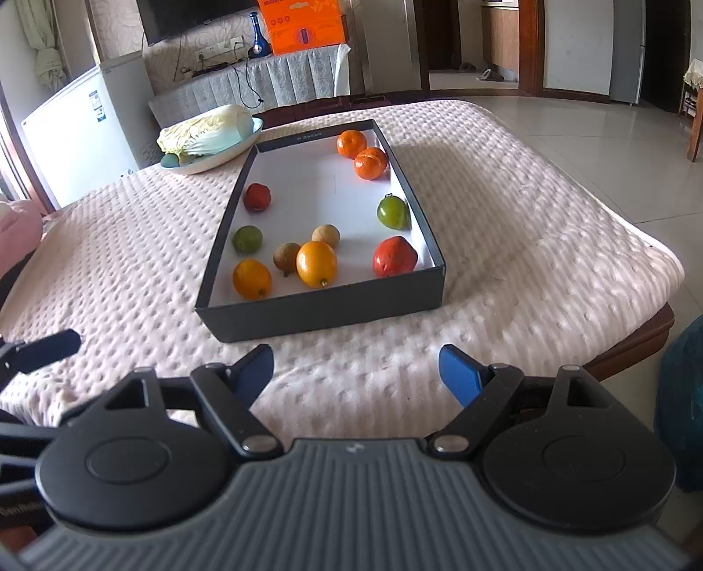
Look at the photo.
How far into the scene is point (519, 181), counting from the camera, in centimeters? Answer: Depth: 33.3 centimeters.
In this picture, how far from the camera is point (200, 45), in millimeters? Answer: The camera is 1611 millimeters from point (200, 45).
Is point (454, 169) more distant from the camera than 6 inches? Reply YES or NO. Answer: YES.
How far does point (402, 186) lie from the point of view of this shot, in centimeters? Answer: Around 29.9 centimeters.
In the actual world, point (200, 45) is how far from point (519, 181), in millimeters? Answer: Roughly 2265 millimeters.
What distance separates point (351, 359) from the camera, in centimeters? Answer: Somewhere near 20.4 centimeters.
